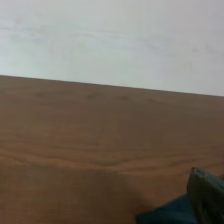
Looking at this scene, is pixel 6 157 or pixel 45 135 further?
pixel 45 135

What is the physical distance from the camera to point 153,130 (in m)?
0.439

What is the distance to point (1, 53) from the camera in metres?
0.540

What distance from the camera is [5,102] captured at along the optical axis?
1.452 ft

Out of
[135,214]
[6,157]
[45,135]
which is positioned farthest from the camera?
[45,135]

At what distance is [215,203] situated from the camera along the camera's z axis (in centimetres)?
8.1

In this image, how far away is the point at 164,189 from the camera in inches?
12.17

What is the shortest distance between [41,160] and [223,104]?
52.3 cm

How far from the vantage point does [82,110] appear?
0.463 m

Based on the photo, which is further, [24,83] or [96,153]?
[24,83]

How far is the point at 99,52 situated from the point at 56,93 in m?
0.163

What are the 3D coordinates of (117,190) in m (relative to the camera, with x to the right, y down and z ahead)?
(0.008, 0.112, 0.294)

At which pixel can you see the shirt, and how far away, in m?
(175, 213), 0.273 m

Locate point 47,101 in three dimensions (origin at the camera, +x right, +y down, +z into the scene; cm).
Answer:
(-15.7, -2.6, 47.7)

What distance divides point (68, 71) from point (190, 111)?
1.132 ft

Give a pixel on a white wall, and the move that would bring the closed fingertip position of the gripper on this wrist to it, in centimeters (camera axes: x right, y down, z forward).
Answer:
[89,37], offset (-4.9, -23.3, 44.0)

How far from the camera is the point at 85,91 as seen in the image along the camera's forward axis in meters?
0.549

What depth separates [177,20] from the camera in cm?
52.9

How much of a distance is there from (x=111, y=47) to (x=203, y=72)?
10.70 inches
